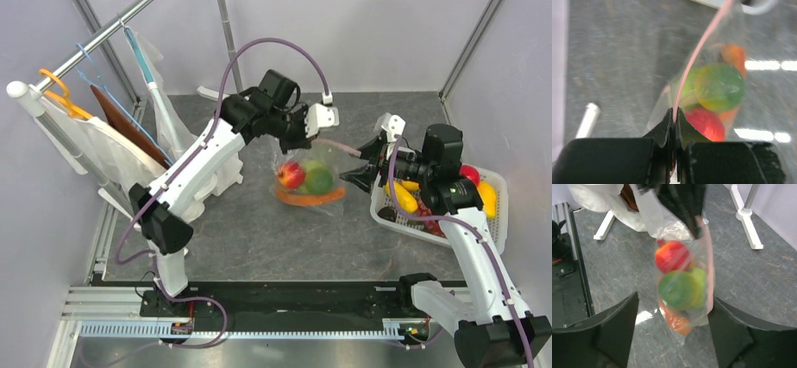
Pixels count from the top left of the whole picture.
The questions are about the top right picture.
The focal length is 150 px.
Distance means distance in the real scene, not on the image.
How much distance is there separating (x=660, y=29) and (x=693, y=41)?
0.328 ft

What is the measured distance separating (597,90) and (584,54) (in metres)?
0.125

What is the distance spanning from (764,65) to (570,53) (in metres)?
0.585

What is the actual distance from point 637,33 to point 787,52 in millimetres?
396

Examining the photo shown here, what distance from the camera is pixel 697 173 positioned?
3.1 centimetres

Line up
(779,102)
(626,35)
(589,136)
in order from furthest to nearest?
(589,136) → (626,35) → (779,102)

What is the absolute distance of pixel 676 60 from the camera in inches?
16.42

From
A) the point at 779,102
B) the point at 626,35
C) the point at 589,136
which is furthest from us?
the point at 589,136

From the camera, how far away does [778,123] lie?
36.9 cm

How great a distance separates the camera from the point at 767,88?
372 millimetres

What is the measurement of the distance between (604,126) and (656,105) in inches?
7.35

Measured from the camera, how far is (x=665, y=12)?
1.375 feet

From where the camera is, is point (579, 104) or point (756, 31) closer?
point (756, 31)

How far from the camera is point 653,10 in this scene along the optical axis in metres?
0.427

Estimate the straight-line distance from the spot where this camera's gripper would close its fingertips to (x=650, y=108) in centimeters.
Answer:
29.8

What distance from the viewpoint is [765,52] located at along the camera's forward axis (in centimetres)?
37.0

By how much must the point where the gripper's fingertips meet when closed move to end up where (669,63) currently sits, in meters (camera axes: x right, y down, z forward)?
(-0.019, -0.101, 0.272)

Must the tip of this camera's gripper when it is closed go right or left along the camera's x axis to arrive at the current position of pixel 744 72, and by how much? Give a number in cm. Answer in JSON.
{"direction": "right", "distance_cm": 17.3}

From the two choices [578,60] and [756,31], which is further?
[578,60]

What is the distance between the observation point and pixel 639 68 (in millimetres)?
440

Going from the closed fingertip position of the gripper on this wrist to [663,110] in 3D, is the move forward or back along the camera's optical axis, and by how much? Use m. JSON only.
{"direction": "forward", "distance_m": 0.281}

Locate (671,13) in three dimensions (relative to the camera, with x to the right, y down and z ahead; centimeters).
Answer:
(-1.4, -22.1, 41.6)

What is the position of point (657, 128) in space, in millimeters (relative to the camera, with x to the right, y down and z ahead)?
(-12, 23, 94)

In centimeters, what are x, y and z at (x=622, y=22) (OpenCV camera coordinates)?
(-16.2, -20.9, 44.8)

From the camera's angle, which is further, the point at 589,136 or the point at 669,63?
the point at 589,136

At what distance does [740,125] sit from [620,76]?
1.197ft

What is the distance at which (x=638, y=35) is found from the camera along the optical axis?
1.438 ft
